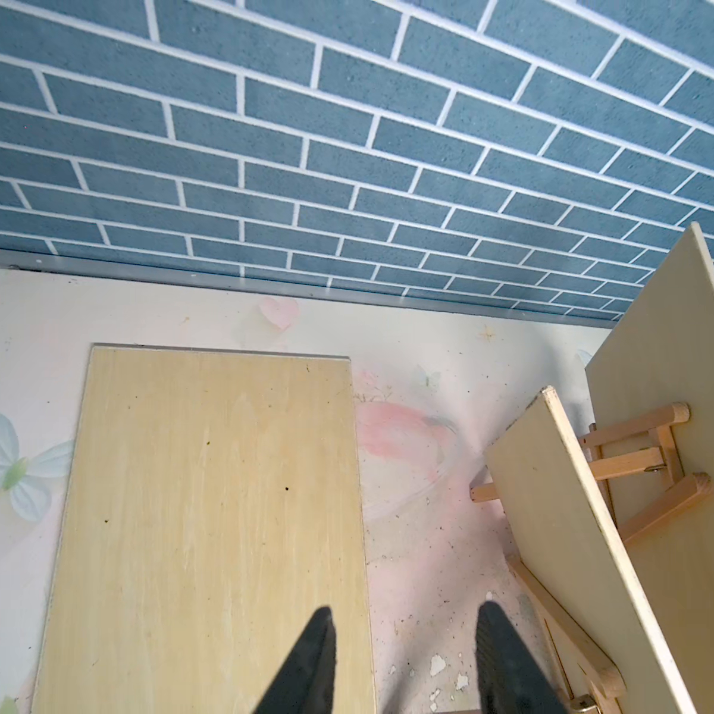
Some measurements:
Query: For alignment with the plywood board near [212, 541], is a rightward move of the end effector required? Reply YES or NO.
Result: NO
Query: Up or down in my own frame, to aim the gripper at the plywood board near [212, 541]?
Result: down
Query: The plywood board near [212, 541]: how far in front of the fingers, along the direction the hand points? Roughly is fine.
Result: 25 centimetres
